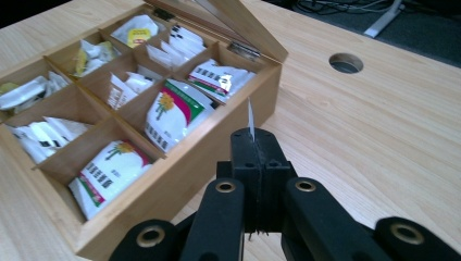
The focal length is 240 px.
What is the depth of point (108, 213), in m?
0.155
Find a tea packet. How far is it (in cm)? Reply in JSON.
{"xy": [121, 162], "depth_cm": 19.4}
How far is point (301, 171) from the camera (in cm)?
25.0
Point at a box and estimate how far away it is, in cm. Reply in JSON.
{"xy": [243, 46], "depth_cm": 25.9}
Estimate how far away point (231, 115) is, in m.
0.211
